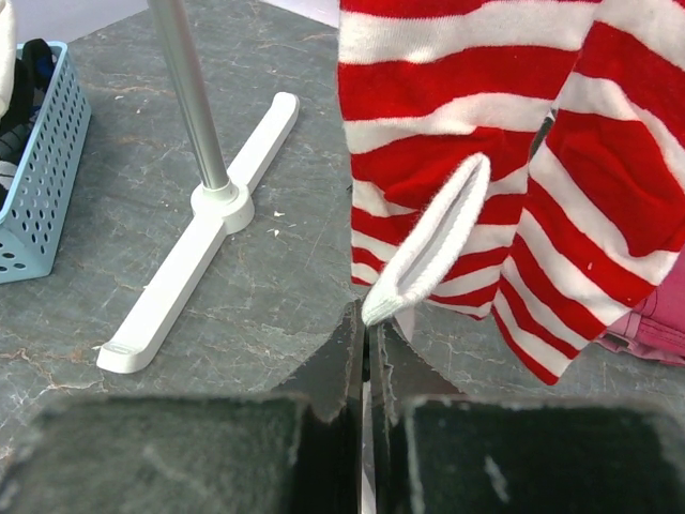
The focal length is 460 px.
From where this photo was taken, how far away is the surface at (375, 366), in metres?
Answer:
0.093
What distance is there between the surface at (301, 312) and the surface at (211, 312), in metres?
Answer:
0.078
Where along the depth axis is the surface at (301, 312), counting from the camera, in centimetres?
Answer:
40.5
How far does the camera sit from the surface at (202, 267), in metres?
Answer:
0.428
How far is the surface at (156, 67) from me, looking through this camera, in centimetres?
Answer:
66.6
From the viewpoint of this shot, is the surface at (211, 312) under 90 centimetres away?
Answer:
Yes
